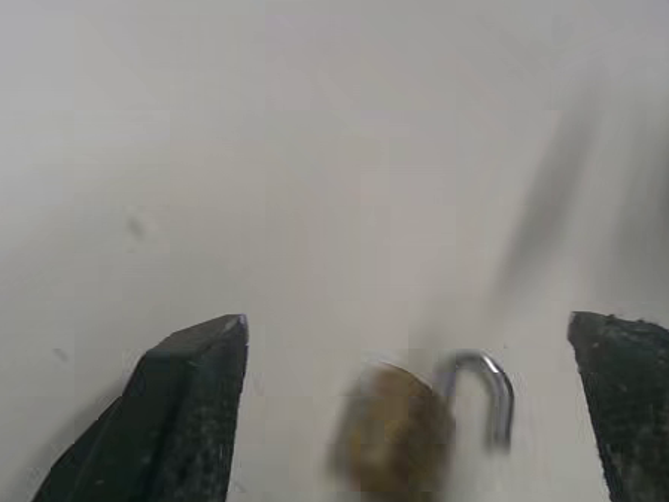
The estimated depth of the spot at pixel x=352, y=493 from the camera is 11.2 cm.
Between the spot at pixel x=555, y=274 and the spot at pixel x=79, y=447, the more distant from the lens is the spot at pixel x=555, y=274.
Measured from the camera, the farther of the spot at pixel x=471, y=291 and the spot at pixel x=550, y=169 is the spot at pixel x=550, y=169.
The scene depth at the spot at pixel x=584, y=329 is 9.6 cm.
Between the spot at pixel x=550, y=169 and the spot at pixel x=584, y=329, the distance is 14.1 cm.
The distance between the lens and the spot at pixel x=164, y=474 is 6.4 cm.
The direct distance between the spot at pixel x=164, y=474 and the spot at pixel x=471, y=291 works out to 11.3 cm.
